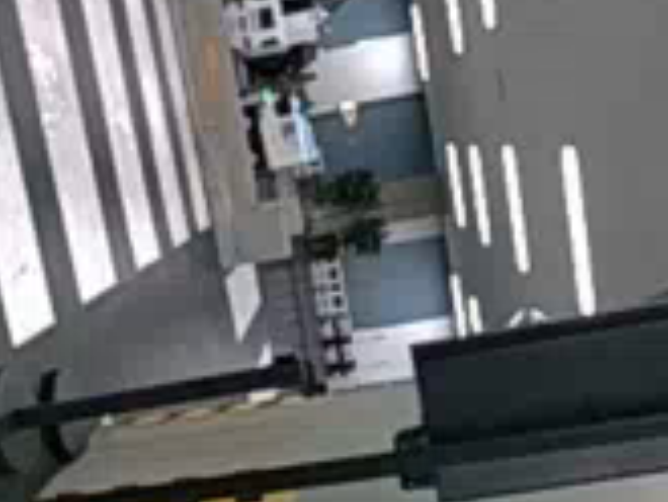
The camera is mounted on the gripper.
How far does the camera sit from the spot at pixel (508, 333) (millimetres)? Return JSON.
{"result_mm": 1817}
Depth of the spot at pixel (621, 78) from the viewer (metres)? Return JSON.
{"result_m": 5.460}
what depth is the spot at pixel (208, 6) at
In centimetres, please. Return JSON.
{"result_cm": 772.5}
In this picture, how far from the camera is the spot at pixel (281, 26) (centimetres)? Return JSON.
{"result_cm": 983.8}
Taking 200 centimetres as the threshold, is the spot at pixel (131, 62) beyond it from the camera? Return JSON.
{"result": true}
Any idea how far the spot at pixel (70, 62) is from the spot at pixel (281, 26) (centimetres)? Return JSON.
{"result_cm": 633.3}
